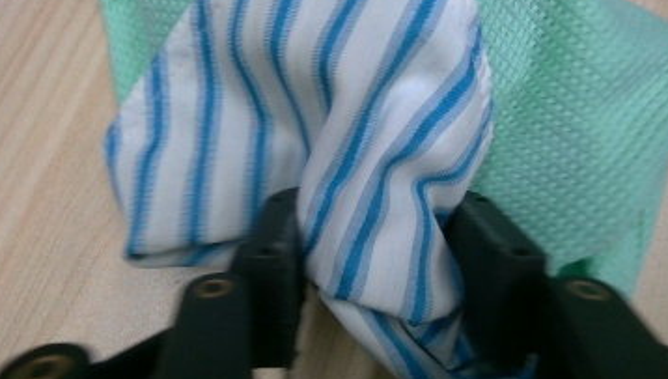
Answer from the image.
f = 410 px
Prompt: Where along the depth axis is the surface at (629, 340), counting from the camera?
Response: Roughly 54 millimetres

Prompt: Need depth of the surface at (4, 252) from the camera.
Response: Roughly 114 millimetres

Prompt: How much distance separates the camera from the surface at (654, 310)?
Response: Roughly 108 millimetres

